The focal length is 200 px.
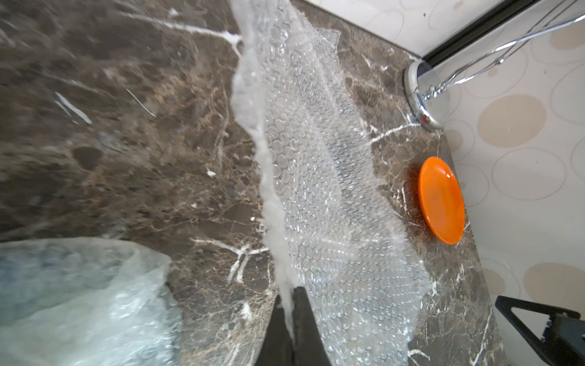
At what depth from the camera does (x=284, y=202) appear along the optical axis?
0.23 m

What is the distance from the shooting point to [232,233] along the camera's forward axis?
0.19m

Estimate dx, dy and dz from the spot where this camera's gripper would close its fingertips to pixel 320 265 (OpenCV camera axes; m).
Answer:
(0.035, 0.038, 0.137)

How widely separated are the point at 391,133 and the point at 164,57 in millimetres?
349

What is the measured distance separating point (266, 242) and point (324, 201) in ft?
0.29

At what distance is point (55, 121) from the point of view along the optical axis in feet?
0.47

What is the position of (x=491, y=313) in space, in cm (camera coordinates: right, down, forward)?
(42.2, 25.5, 42.6)

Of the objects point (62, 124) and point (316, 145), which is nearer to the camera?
point (62, 124)

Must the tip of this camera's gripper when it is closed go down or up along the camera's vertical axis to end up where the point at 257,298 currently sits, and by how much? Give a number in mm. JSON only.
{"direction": "down", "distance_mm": 50}

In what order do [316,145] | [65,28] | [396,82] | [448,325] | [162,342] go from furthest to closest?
[396,82] → [448,325] → [316,145] → [65,28] → [162,342]

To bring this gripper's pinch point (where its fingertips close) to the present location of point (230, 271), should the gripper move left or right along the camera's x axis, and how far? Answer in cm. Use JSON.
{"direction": "left", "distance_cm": 5.4}

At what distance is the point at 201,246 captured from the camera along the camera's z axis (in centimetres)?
17.5

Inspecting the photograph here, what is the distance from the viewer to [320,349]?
0.201ft

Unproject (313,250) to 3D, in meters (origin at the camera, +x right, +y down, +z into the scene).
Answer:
(0.027, 0.071, 0.232)

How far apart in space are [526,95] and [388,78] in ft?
1.00

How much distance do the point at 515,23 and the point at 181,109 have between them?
0.68 metres

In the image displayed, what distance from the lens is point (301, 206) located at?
9.25 inches

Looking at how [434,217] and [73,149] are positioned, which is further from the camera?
[434,217]

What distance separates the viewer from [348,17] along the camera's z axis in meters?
0.40

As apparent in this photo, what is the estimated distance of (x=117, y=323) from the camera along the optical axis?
11.7 centimetres

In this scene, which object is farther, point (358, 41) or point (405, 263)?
point (358, 41)

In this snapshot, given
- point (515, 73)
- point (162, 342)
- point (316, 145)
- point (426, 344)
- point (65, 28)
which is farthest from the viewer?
point (515, 73)

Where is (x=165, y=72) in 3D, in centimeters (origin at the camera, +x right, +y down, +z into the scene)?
(-11.5, -9.5, 18.8)

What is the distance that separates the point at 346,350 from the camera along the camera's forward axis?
0.23m

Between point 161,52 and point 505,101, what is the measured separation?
2.154ft

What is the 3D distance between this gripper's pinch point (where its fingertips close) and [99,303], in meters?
0.11

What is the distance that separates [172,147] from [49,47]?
0.335ft
